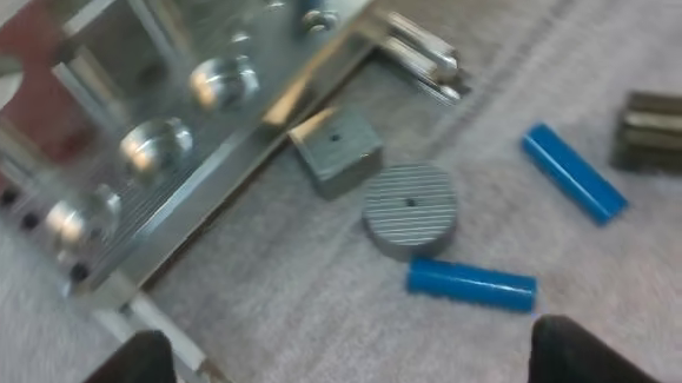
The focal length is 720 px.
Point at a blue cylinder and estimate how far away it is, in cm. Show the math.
Pixel: (461, 282)
Edges: (408, 273), (535, 296)
Apparent size = √((535 - 408)² + (296 - 273)²) = 129 px
Actual size ≈ 6.4 cm
Depth = focal length × actual size / apparent size = 720 × 6.4 / 129 = 35.7 cm
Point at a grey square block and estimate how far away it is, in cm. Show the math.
Pixel: (341, 146)
Edges: (320, 112), (359, 183)
Apparent size = √((359 - 320)² + (183 - 112)²) = 81 px
Actual size ≈ 4.7 cm
Depth = focal length × actual size / apparent size = 720 × 4.7 / 81 = 41.8 cm
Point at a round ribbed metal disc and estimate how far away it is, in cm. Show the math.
Pixel: (411, 202)
Edges: (410, 164), (410, 257)
Apparent size = 257 - 164 = 93 px
Actual size ≈ 5.0 cm
Depth = focal length × actual size / apparent size = 720 × 5.0 / 93 = 38.7 cm
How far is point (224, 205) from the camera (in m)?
0.43
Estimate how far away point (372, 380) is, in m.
0.37
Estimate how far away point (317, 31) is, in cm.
40.8
